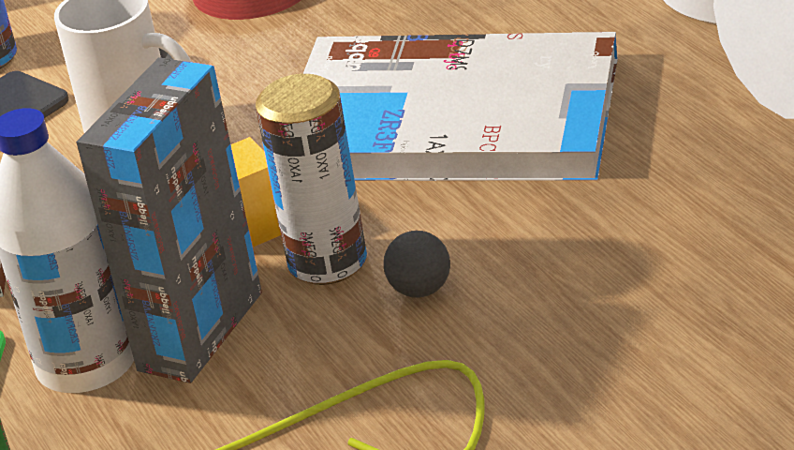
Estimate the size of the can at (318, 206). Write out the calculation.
Actual size ≈ 13.9 cm
Edges: (292, 75), (334, 282)
Apparent size = √((334 − 292)² + (282 − 75)²) = 211 px
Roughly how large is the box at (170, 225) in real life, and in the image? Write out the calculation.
Actual size ≈ 18.7 cm
Edges: (139, 77), (201, 368)
Apparent size = √((201 − 139)² + (368 − 77)²) = 298 px
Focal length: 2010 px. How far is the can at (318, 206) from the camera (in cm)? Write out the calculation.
Distance = focal length × actual size / apparent size = 2010 × 13.9 / 211 = 132.4 cm
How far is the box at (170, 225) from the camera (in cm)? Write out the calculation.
Distance = focal length × actual size / apparent size = 2010 × 18.7 / 298 = 126.1 cm
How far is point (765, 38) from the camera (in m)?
1.192
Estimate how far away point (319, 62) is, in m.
1.490
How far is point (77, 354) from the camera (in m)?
1.236
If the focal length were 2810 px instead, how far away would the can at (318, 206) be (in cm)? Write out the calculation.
Distance = focal length × actual size / apparent size = 2810 × 13.9 / 211 = 185.1 cm
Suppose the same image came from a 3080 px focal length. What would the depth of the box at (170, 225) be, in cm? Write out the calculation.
Distance = focal length × actual size / apparent size = 3080 × 18.7 / 298 = 193.3 cm
